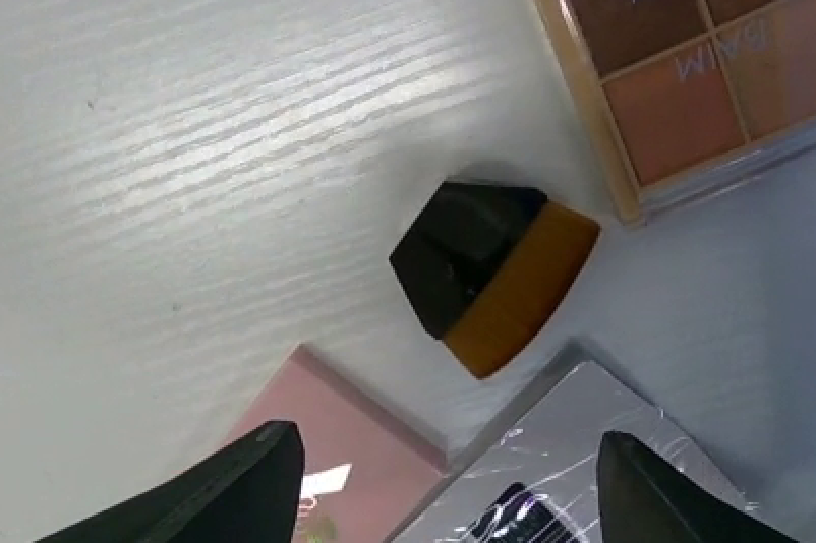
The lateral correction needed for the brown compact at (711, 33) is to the right.
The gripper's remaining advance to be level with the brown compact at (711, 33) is 8 cm.
